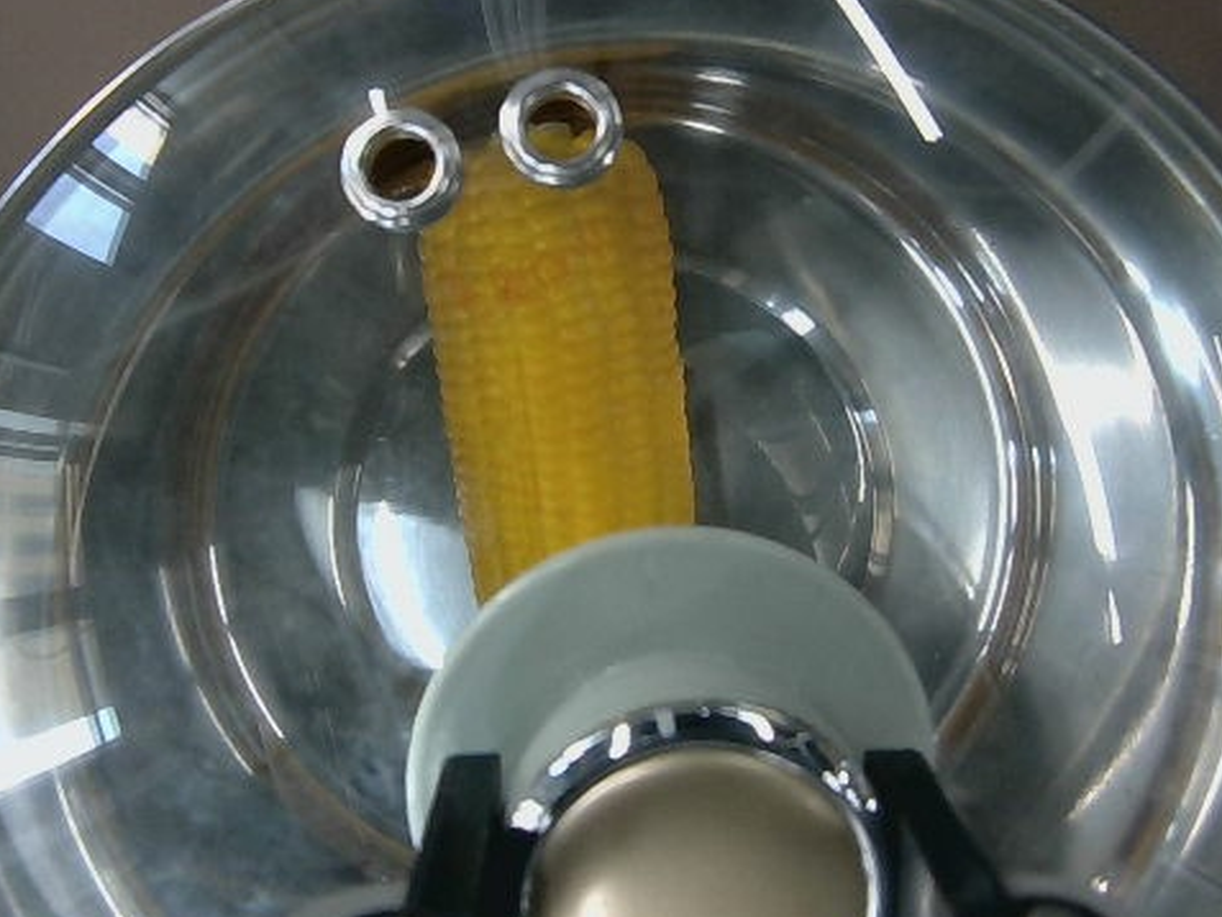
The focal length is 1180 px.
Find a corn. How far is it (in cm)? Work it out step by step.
Position in the image: (549, 283)
Opposite edges: (438, 379), (673, 342)
Apparent size = √((673 − 438)² + (379 − 342)²) = 238 px
Physical size ≈ 4.9 cm
Distance from the camera = focal length × physical size / apparent size = 1180 × 4.9 / 238 = 24.3 cm
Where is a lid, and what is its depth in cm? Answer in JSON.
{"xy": [1028, 367], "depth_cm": 25.2}
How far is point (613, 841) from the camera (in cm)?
13.0
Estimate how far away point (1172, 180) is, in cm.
19.0
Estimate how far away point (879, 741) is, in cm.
15.4
